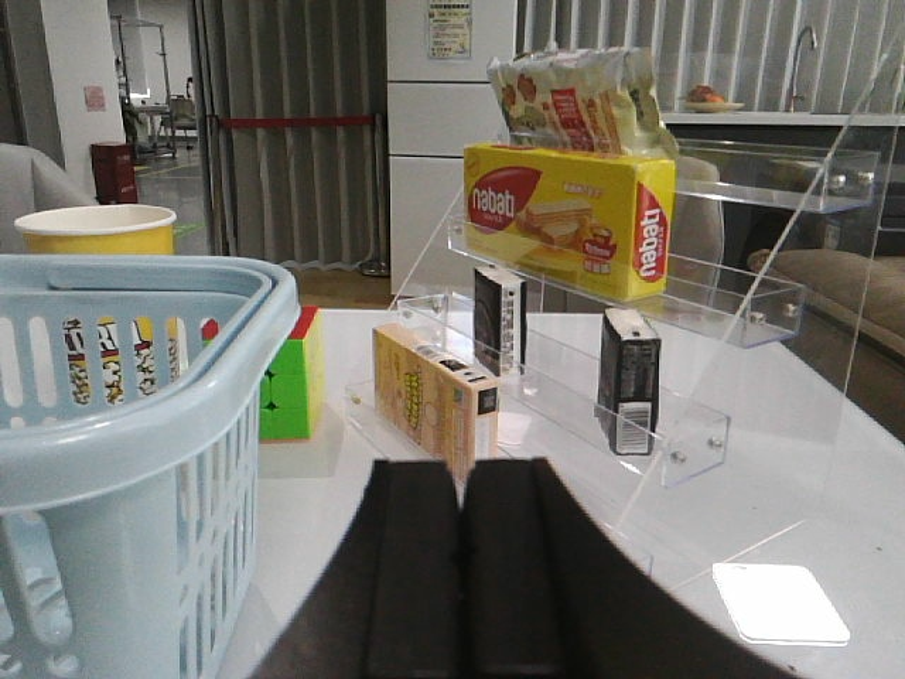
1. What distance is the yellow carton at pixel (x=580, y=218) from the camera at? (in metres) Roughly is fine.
0.49 m
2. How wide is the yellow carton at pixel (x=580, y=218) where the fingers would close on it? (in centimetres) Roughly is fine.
9 cm
